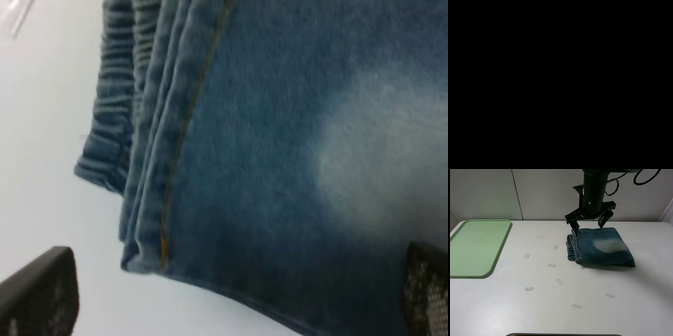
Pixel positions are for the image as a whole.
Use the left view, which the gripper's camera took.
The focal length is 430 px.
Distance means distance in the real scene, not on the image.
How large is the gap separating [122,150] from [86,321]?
11.6 cm

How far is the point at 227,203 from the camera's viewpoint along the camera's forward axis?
0.234 metres

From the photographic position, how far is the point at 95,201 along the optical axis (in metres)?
0.249

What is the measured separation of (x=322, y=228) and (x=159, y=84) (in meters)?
0.119

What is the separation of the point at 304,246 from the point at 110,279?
0.120 m

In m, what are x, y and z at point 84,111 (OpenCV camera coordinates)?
(-0.077, -0.031, 0.235)

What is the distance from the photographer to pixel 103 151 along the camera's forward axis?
233 mm

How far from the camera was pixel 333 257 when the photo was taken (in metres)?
0.245

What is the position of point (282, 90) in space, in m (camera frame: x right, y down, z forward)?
(0.029, -0.040, 0.217)

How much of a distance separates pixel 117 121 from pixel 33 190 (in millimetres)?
66

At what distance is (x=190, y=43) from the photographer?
20.3cm

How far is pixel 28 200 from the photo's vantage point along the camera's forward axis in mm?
244

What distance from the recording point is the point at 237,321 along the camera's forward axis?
0.284 metres

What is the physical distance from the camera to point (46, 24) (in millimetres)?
223
